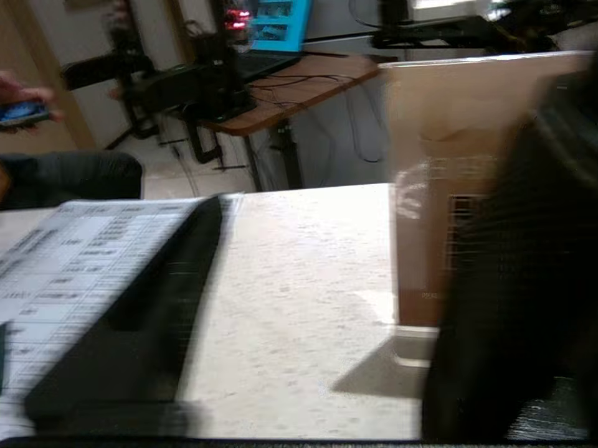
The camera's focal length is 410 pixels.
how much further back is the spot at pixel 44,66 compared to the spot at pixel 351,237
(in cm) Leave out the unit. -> 191.0
